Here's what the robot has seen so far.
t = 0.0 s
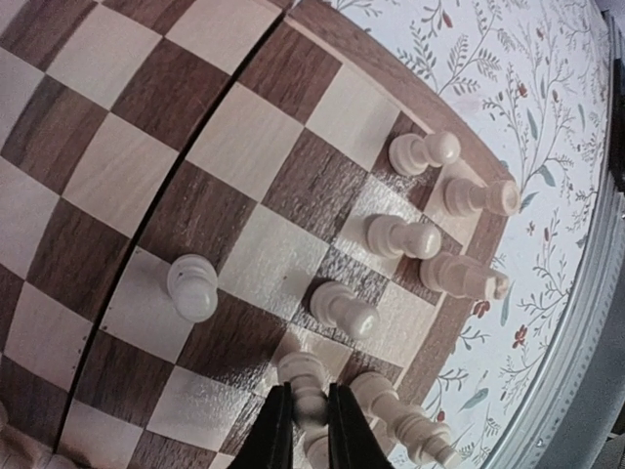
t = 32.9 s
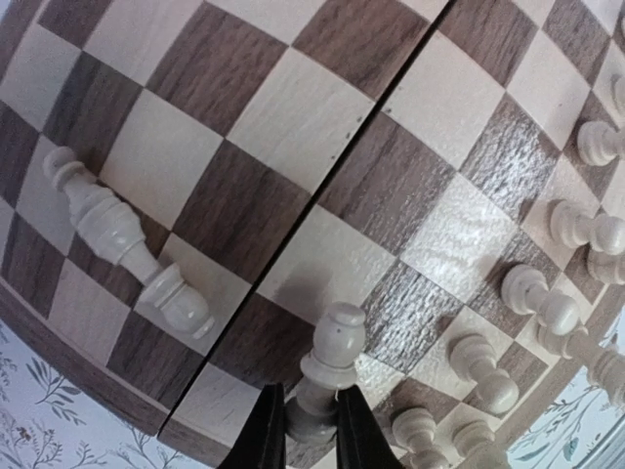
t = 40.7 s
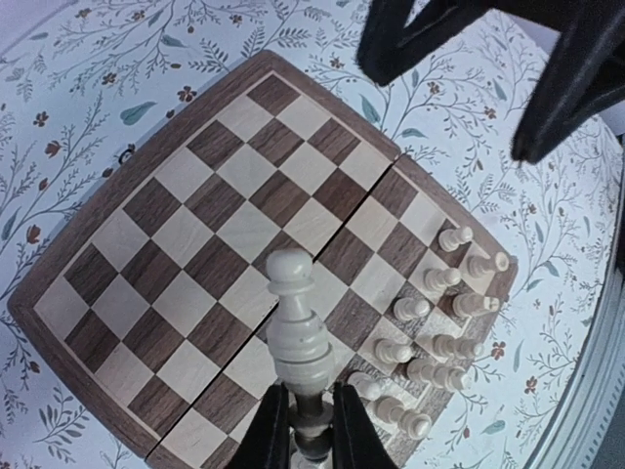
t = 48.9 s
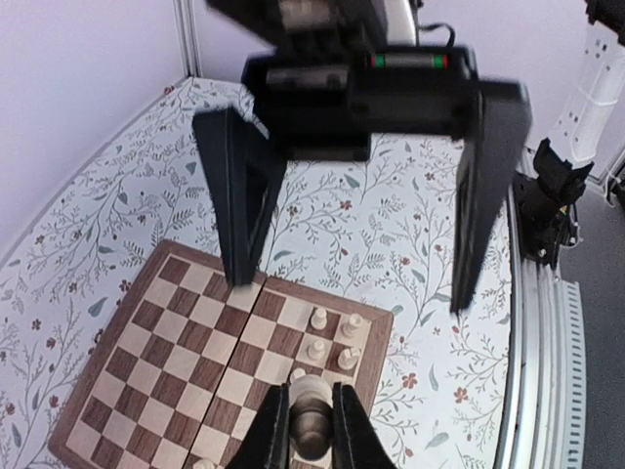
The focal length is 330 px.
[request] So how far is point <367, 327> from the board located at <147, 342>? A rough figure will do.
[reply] 23 centimetres
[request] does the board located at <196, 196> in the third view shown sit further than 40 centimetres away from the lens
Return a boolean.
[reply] false
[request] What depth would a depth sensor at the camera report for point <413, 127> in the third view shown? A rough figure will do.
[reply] 29 centimetres
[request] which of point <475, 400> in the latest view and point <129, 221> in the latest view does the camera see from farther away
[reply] point <129, 221> in the latest view
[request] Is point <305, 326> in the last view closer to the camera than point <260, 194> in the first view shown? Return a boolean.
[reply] false
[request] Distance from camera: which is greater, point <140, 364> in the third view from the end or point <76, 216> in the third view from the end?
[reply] point <140, 364> in the third view from the end
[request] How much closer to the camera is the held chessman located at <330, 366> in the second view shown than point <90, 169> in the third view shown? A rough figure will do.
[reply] 14 centimetres
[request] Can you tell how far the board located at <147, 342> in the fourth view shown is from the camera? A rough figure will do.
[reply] 30 centimetres
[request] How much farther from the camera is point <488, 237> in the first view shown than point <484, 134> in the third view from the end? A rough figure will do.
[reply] 6 centimetres
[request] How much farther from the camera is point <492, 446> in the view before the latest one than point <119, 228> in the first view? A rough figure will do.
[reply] 14 centimetres
